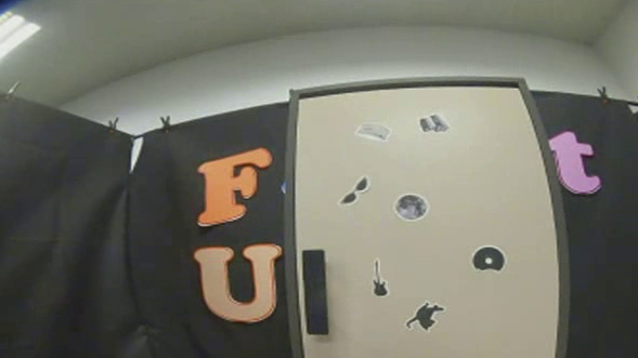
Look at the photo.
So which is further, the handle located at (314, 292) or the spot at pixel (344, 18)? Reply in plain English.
Given the handle located at (314, 292) and the spot at pixel (344, 18), the farther one from the lens is the spot at pixel (344, 18).

